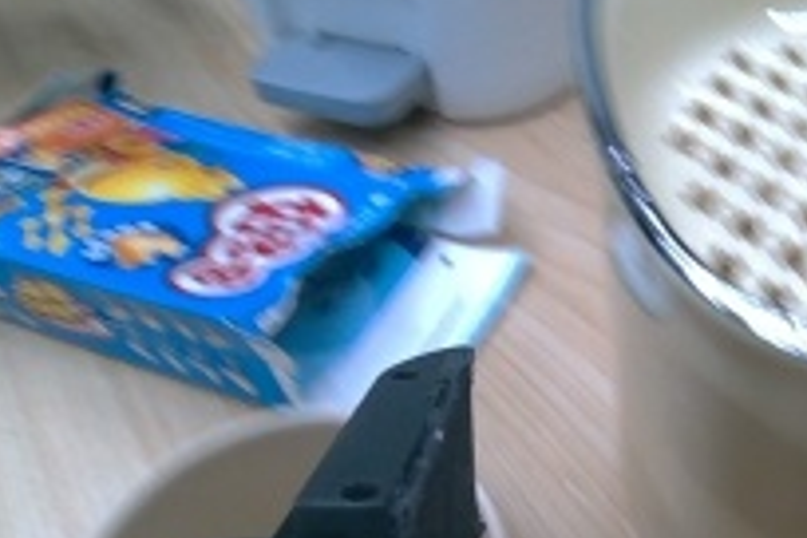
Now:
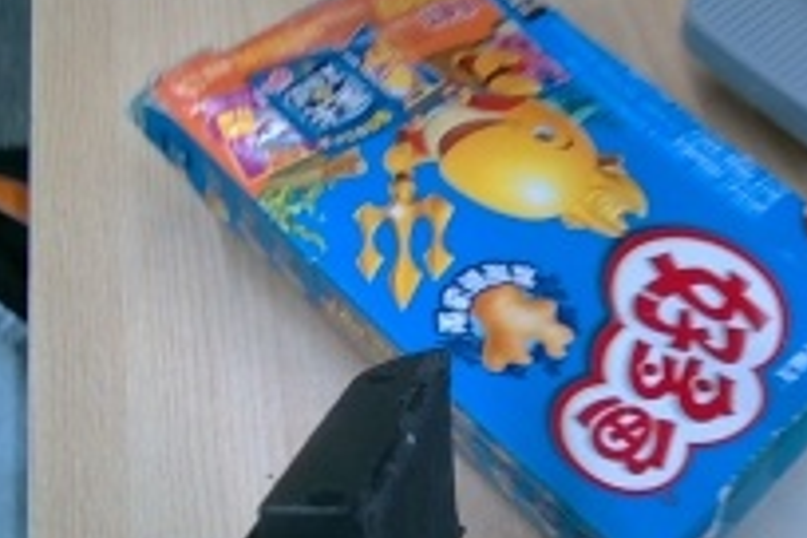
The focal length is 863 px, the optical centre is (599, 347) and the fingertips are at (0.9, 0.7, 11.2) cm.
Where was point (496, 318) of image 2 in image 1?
[128, 248]
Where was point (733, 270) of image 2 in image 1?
[304, 195]
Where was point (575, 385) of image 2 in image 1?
[187, 263]
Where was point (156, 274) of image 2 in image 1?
out of view
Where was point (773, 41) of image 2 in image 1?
[313, 74]
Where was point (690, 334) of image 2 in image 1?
[273, 228]
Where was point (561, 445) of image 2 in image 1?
[174, 287]
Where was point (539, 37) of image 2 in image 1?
[159, 124]
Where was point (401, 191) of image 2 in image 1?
[51, 207]
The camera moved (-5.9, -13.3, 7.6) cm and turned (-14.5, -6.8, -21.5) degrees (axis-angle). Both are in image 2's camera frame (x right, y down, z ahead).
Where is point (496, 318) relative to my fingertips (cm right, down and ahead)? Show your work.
Match in image 1: (128, 248)
Lens distortion: small
Without the rotation = (128, 248) rotated by (14.5, 6.8, 21.5) degrees = (329, -126)
Parallax in y = -126 − 318 = -444 px
Pixels from centre = -126 − 347 = -473 px
Depth = (focal length × move down − pixels from centre × move ahead) / parallax = (863 × (-13.3) − (-473) × 7.6) / (-444) = (-11477.9 − (-3594.8)) / (-444) = -7883.1 / (-444) = 17.8 cm
Right of the camera = (x − centre x) × depth / focal length = (496 − 599) × 17.8 / 863 = -2.1 cm
Down from the camera = (y − centre y) × depth / focal length = (318 − 347) × 17.8 / 863 = -0.6 cm
From the fingertips = (right, down, depth) − fingertips = (-2.1, -0.6, 17.8) − (0.9, 0.7, 11.2) = (-3.0, -1.3, 6.6) cm
Would closing now pinch that exact spot? no
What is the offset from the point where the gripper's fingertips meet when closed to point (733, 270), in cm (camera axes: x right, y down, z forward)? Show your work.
Match in image 1: (304, 195)
Lens distortion: small
Without the rotation = (304, 195) rotated by (14.5, 6.8, 21.5) degrees = (513, -121)
Parallax in y = -121 − 270 = -391 px
Pixels from centre = -121 − 347 = -468 px
Depth = (focal length × move down − pixels from centre × move ahead) / parallax = (863 × (-13.3) − (-468) × 7.6) / (-391) = (-11477.9 − (-3556.8)) / (-391) = -7921.1 / (-391) = 20.3 cm
Right of the camera = (x − centre x) × depth / focal length = (733 − 599) × 20.3 / 863 = 3.2 cm
Down from the camera = (y − centre y) × depth / focal length = (270 − 347) × 20.3 / 863 = -1.8 cm
From the fingertips = (right, down, depth) − fingertips = (3.2, -1.8, 20.3) − (0.9, 0.7, 11.2) = (2.3, -2.5, 9.1) cm
Would closing now pinch that exact spot? no
